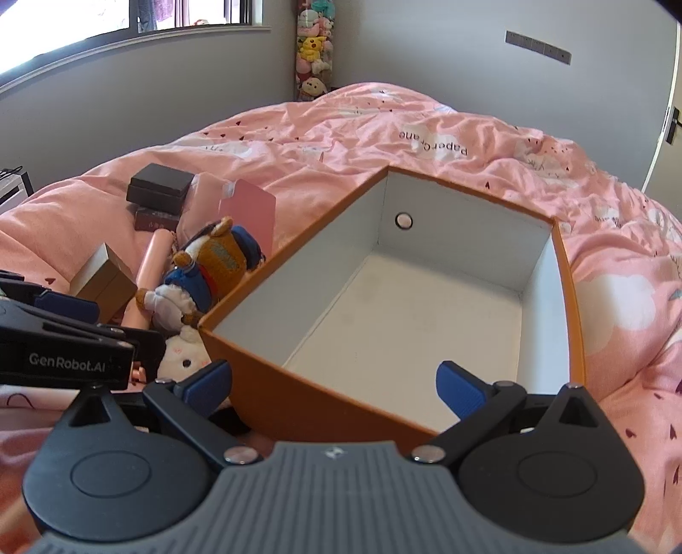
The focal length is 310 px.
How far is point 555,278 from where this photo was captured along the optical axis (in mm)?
251

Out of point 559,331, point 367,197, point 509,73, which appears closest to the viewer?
point 559,331

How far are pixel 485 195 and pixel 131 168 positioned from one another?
0.48 metres

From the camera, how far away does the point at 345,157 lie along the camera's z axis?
0.58 metres

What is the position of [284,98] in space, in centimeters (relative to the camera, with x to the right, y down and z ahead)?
(-37.1, -139.0, 204.7)

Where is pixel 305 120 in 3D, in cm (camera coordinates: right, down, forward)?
(-7.9, -44.5, 77.1)

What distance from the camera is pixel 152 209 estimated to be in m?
0.34

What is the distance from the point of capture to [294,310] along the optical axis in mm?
273

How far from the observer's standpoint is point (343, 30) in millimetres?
1768

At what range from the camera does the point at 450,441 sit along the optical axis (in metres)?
0.06

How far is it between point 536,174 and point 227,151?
0.74m

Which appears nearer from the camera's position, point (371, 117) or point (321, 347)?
point (321, 347)

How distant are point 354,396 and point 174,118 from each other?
1745mm

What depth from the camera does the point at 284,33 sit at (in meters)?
1.70

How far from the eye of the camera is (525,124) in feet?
5.25

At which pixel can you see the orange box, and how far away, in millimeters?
[571, 298], 202 millimeters

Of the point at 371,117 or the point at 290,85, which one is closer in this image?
the point at 371,117

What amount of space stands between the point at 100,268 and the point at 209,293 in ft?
0.35
